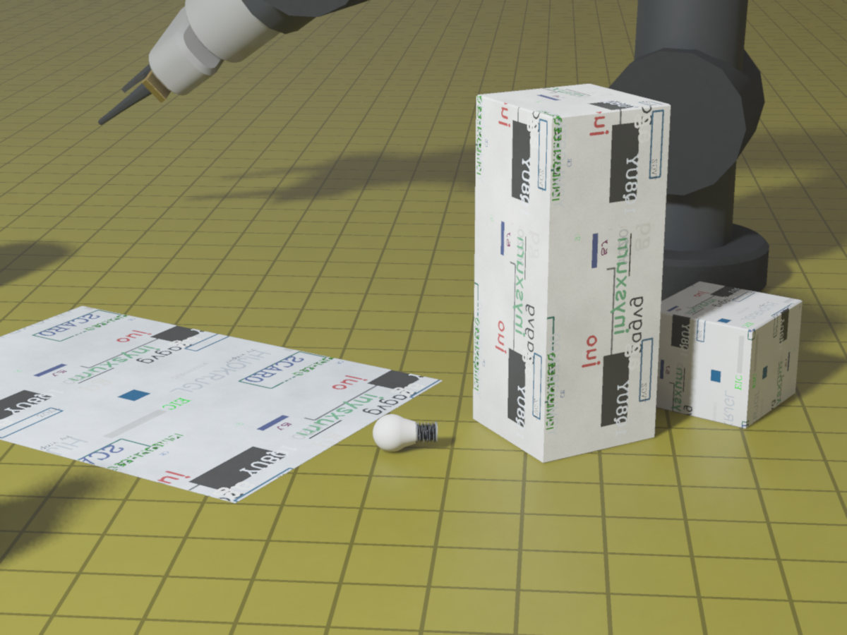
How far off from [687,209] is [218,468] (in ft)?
1.43

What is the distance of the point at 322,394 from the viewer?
37.68 inches

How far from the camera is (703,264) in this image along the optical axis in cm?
111.1

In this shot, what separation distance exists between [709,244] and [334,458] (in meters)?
0.40

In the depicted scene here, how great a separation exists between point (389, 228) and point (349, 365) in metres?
0.34

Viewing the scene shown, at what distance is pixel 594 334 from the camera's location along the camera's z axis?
84.9 cm

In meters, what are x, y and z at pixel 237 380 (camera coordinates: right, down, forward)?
(-0.115, 0.039, 0.979)

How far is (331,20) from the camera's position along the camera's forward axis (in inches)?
102.47

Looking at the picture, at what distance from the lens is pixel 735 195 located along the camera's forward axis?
1.44 meters

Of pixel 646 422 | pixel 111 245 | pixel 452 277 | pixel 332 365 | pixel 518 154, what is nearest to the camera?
pixel 518 154

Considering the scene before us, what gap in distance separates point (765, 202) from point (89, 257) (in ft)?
1.96

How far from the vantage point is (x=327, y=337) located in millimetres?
1059

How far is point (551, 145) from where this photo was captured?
80.2 cm

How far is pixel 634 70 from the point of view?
1.09 m

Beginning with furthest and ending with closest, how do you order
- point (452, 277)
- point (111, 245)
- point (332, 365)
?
point (111, 245) > point (452, 277) > point (332, 365)

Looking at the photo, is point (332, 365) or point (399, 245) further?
point (399, 245)

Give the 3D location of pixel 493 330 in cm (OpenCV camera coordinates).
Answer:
(3.9, 0.7, 88.2)

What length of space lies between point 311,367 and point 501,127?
237mm

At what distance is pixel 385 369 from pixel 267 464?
0.16m

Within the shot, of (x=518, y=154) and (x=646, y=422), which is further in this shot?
(x=646, y=422)

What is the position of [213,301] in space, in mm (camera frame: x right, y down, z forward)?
(-151, -11, 1136)

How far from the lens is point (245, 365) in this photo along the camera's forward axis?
100.5cm

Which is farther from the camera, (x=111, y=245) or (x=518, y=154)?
(x=111, y=245)
